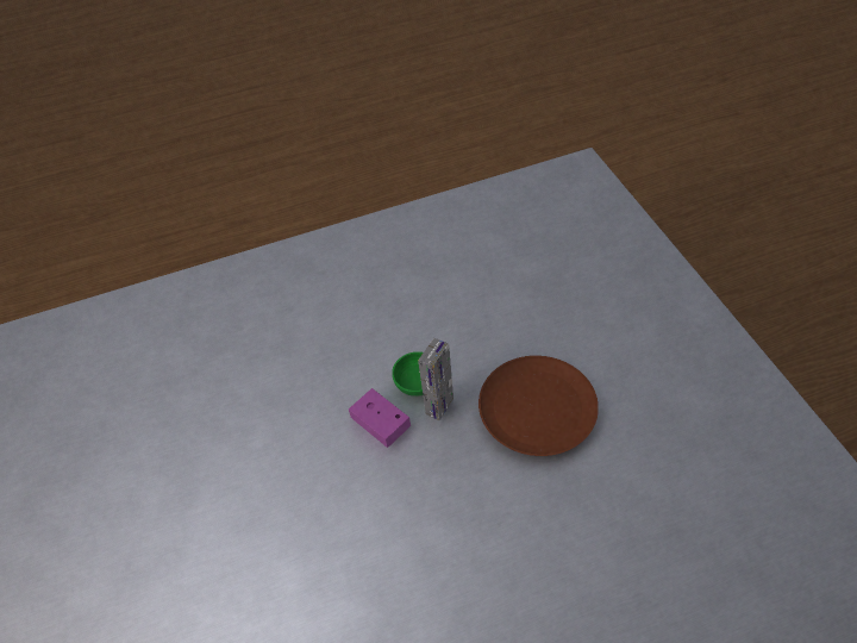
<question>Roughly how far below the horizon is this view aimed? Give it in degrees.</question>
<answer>51</answer>
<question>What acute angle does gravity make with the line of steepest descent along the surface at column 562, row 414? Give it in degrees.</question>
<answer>90</answer>
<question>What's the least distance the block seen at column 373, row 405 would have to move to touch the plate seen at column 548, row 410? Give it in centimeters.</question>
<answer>10.5</answer>
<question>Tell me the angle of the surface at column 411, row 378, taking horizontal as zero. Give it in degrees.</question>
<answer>0</answer>
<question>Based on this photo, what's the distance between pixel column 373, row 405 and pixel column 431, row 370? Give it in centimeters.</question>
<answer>14.7</answer>
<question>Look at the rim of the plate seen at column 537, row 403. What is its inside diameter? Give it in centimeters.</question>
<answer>17.2</answer>
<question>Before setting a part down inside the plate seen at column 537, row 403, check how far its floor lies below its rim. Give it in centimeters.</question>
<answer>1.1</answer>
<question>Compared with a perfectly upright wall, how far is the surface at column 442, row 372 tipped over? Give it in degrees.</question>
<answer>0</answer>
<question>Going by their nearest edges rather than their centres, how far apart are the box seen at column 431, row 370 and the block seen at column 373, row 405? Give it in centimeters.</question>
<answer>2.9</answer>
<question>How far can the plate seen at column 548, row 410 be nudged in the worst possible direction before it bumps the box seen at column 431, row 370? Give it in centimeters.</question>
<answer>4.0</answer>
